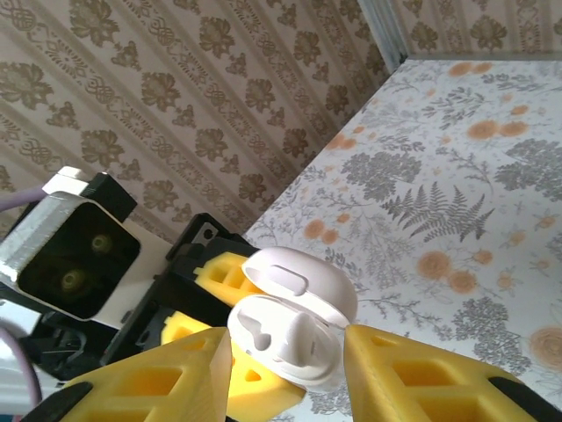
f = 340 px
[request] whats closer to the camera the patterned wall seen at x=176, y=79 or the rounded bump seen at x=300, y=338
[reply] The rounded bump, by the look of it.
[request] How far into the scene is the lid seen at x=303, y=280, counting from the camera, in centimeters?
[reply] I'd estimate 11.0 centimeters.
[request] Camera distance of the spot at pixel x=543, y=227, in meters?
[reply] Somewhere near 0.389 meters.
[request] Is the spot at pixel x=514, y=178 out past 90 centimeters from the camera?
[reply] No
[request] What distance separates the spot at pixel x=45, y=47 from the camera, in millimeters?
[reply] Roughly 506 millimeters.
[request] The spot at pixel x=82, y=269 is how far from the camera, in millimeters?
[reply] Roughly 141 millimeters from the viewpoint.
